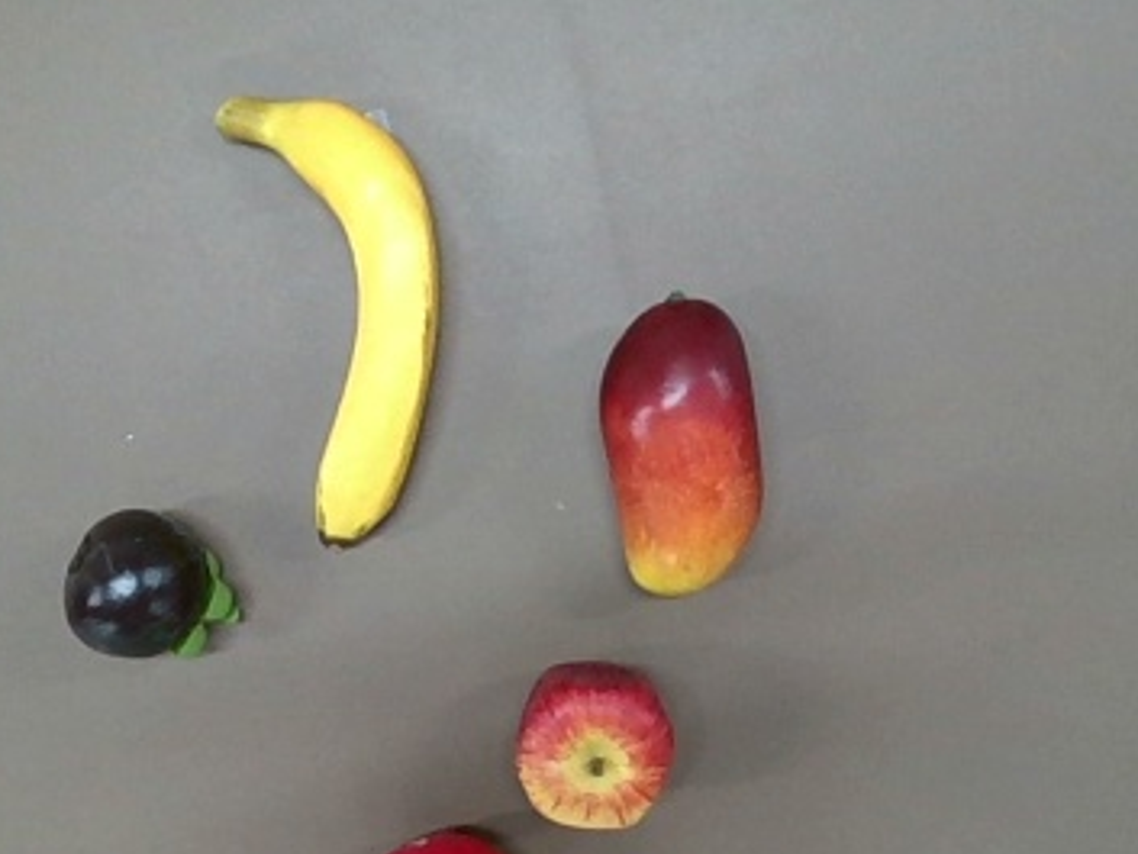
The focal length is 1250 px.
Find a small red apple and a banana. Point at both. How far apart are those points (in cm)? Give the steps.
Small red apple: at (598, 733), depth ≈ 50.5 cm
Banana: at (340, 153), depth ≈ 50.6 cm
Offset across the image ≈ 25.7 cm
Depth offset = 50.6 - 50.5 = 0.1 cm
Total distance = √(offset across the image² + depth offset²) = √(25.7² + 0.1²) = 25.7 cm
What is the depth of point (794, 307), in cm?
54.0
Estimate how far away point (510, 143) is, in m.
0.532
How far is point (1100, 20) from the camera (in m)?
0.518
